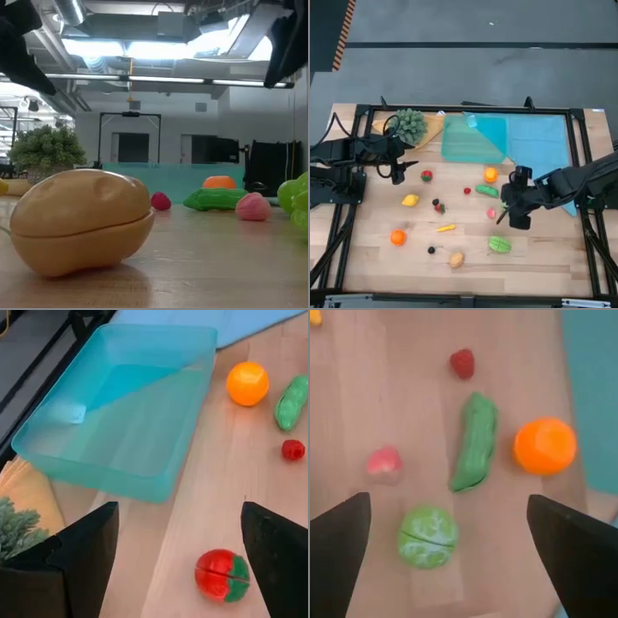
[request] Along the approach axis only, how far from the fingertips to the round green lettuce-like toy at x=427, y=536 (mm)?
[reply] 85 mm.
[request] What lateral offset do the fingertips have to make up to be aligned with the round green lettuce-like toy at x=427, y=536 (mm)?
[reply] 10 mm to the left.
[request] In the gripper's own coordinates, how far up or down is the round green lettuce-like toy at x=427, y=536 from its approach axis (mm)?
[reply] 73 mm down.
